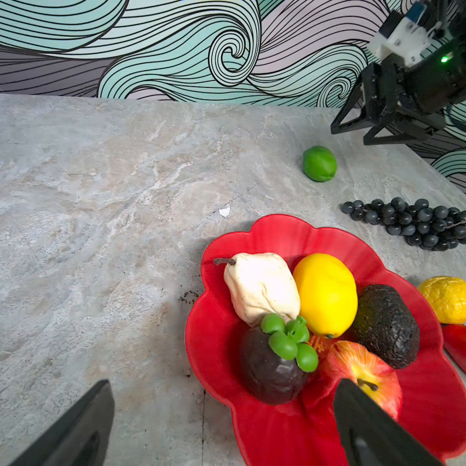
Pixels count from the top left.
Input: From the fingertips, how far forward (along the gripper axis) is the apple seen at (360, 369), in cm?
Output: The gripper's remaining advance to be level with the apple seen at (360, 369) is 7.3 cm.
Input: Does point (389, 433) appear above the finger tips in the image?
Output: No.
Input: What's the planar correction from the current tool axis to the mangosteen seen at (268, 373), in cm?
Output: Aligning the claw with the mangosteen seen at (268, 373) in the end effector's frame takes 3.5 cm to the right and 8.5 cm down.
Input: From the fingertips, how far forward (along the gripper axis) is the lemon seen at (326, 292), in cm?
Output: The gripper's remaining advance to be level with the lemon seen at (326, 292) is 14.1 cm.
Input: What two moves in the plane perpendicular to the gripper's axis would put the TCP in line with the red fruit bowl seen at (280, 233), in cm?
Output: Aligning the claw with the red fruit bowl seen at (280, 233) in the gripper's frame takes 7.1 cm to the right and 4.7 cm down.
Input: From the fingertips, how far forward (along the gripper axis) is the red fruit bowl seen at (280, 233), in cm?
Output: The gripper's remaining advance to be level with the red fruit bowl seen at (280, 233) is 22.0 cm.
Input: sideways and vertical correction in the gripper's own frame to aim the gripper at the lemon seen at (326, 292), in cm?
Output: The in-plane displacement from the gripper axis to the lemon seen at (326, 292) amounts to 10.2 cm to the right and 6.8 cm down.
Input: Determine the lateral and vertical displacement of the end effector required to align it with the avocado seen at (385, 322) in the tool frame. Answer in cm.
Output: The alignment correction needed for the avocado seen at (385, 322) in the gripper's own frame is 15.0 cm to the right and 8.3 cm down.
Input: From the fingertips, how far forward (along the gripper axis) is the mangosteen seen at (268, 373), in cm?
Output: The gripper's remaining advance to be level with the mangosteen seen at (268, 373) is 7.2 cm.
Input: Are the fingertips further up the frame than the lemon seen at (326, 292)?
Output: No.
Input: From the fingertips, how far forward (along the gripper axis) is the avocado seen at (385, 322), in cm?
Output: The gripper's remaining advance to be level with the avocado seen at (385, 322) is 11.9 cm.
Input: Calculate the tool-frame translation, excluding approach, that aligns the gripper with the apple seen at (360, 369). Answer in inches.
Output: In the gripper's frame, pointing the fingers straight at the apple seen at (360, 369) calls for a shift of 4.1 in to the right and 3.3 in down.
